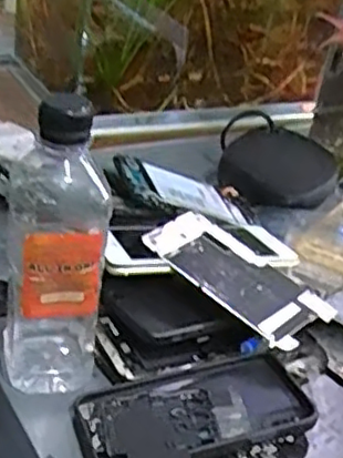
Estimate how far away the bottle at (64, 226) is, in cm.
43.9
